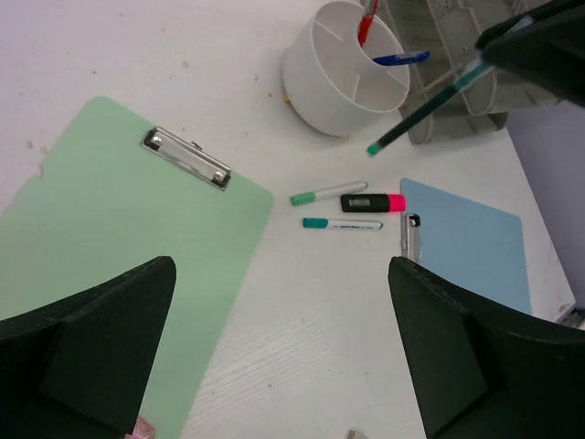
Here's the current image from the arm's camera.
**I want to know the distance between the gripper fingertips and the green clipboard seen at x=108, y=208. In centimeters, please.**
The green clipboard lies roughly 25.9 cm from the fingertips.

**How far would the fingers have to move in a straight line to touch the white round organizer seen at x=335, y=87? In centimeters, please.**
Straight-line range from the fingertips to the white round organizer: 29.4 cm.

